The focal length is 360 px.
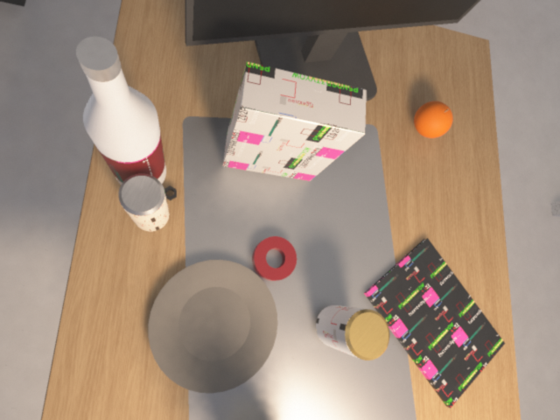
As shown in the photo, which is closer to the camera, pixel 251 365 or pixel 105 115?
pixel 105 115

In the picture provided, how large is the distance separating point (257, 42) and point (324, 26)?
0.480ft

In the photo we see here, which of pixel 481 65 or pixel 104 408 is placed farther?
pixel 481 65

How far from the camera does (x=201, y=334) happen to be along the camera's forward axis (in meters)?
0.537

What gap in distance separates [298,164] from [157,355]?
34.9 centimetres

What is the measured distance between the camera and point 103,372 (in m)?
0.499

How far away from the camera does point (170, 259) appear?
0.552 metres

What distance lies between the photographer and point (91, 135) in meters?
0.377

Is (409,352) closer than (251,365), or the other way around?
(251,365)

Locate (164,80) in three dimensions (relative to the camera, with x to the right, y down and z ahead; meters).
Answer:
(-0.197, -0.220, 0.609)

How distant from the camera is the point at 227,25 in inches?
19.73

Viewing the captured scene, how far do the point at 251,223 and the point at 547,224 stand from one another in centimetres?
181.6

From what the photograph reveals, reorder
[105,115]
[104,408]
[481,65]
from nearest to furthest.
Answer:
[105,115], [104,408], [481,65]

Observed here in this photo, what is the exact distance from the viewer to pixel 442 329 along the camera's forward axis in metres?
0.632

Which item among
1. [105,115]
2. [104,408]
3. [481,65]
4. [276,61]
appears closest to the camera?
[105,115]

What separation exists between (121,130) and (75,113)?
115.8cm

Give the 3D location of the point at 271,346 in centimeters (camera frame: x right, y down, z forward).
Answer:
(-1.3, 20.8, 54.7)

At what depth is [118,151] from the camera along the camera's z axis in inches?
15.22

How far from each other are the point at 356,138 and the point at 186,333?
1.216 feet

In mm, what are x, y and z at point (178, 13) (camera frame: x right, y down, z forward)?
(-181, -352, 642)

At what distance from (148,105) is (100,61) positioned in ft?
0.336

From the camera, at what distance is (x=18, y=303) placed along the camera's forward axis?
115.3 centimetres

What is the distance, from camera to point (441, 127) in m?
0.669
